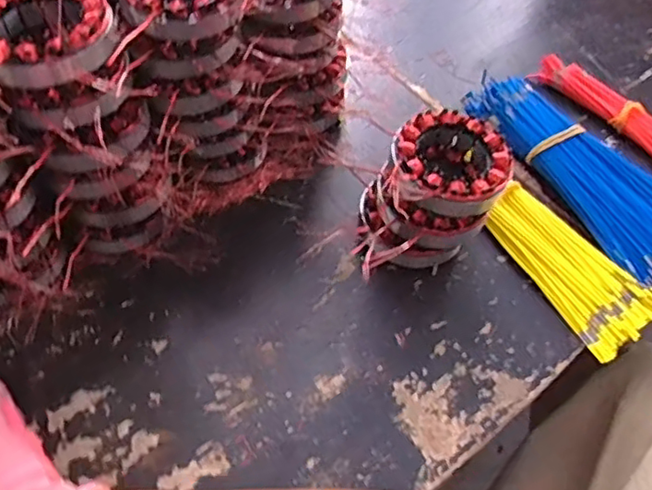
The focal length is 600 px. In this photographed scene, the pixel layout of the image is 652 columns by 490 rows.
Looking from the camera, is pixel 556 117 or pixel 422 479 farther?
pixel 556 117

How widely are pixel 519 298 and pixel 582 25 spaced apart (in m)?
0.385

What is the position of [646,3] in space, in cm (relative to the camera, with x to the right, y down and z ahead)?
(37.9, -28.9, 74.0)

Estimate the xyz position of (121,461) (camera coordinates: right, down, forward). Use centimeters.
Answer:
(-13.5, 14.3, 39.3)

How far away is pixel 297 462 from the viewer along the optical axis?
40.3 centimetres

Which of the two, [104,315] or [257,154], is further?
[257,154]

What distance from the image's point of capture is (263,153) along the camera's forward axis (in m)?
0.515

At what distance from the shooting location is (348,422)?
16.71 inches

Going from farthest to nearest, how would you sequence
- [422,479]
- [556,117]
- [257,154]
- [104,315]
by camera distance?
1. [556,117]
2. [257,154]
3. [104,315]
4. [422,479]

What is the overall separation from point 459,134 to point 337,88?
12.4cm

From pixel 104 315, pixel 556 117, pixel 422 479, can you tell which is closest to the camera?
pixel 422 479

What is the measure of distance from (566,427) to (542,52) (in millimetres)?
396

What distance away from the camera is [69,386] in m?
0.419

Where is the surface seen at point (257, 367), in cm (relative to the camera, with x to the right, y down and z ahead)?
(-5.0, 8.9, 44.0)

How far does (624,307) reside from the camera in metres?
0.486

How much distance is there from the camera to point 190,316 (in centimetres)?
45.8

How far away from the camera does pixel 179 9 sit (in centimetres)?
37.7

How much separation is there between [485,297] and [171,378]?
0.253 m

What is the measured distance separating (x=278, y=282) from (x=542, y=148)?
26.6 cm

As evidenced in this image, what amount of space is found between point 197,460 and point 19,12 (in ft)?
1.041

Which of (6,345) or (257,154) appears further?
(257,154)

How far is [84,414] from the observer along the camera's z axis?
40.8 cm

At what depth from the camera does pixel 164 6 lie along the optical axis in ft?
1.245
